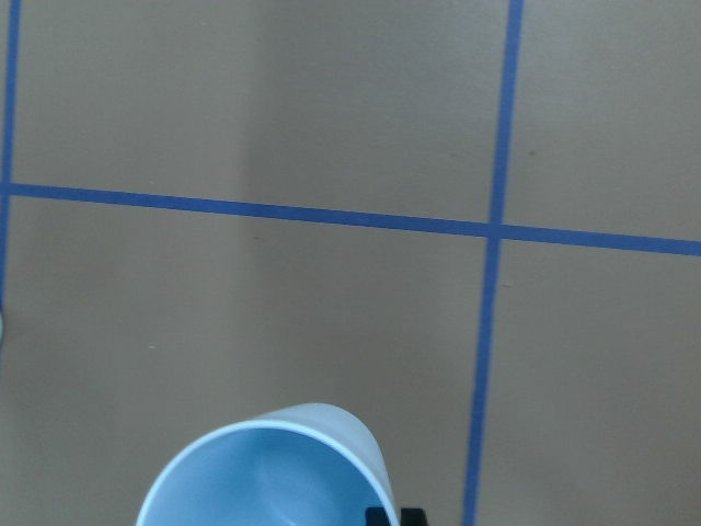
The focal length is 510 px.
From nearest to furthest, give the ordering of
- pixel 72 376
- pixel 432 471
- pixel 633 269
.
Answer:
1. pixel 633 269
2. pixel 432 471
3. pixel 72 376

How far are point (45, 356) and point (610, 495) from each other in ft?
1.481

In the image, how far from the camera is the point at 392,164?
36.7cm

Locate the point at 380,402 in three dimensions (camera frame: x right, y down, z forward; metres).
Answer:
(0.022, 0.104, 0.373)

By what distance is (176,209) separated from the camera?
1.311ft

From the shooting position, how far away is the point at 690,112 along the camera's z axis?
329mm

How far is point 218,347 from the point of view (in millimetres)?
397

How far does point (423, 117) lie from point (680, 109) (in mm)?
167

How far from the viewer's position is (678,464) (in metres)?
0.337

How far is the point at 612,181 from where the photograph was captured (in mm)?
339

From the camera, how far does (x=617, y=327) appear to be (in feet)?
1.121

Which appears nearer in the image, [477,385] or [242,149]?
[477,385]

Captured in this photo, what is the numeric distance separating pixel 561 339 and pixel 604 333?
0.028 metres

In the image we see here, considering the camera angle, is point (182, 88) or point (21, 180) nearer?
point (182, 88)

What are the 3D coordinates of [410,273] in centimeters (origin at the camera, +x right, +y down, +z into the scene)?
(4.3, 0.9, 36.7)

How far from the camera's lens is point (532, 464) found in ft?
1.160

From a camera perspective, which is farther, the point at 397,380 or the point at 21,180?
the point at 21,180

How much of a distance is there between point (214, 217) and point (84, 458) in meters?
0.233

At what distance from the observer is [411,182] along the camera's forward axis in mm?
364

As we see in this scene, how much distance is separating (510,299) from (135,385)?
302 millimetres

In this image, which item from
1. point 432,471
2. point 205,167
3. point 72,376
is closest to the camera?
point 432,471

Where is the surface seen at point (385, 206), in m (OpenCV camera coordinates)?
(0.025, -0.040, 0.369)

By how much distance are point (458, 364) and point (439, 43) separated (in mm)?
228
